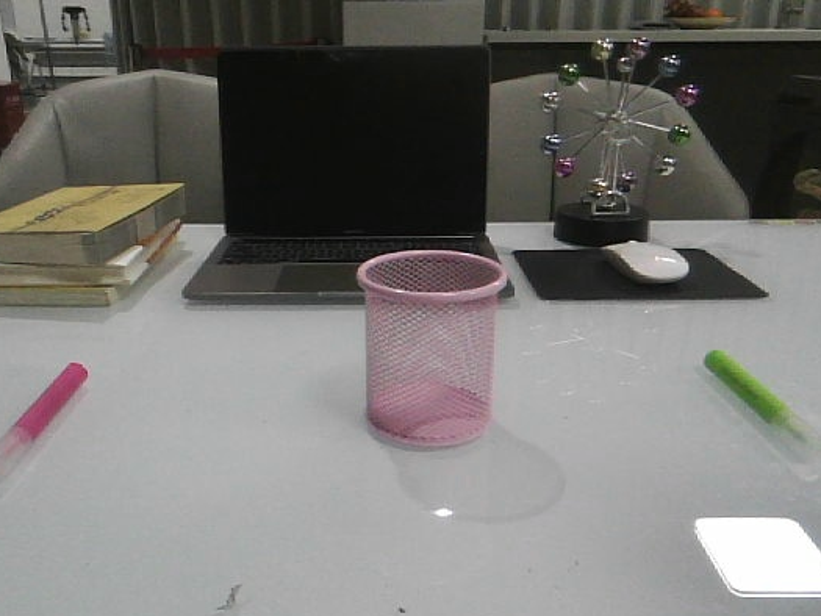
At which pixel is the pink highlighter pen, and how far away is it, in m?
(47, 408), 0.489 m
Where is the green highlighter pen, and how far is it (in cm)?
(721, 366), 53.5 cm
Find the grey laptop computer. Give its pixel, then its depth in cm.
(333, 157), 86.9 cm
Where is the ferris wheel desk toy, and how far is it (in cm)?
(621, 89), 85.0 cm
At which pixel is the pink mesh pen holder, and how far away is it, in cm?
(430, 315), 42.7 cm
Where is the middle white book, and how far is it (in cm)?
(124, 266), 70.3 cm
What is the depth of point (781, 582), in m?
0.353
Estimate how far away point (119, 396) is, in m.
0.536
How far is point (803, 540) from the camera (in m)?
0.385
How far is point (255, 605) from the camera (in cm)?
34.3
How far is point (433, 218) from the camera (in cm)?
87.9
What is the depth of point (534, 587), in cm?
35.4
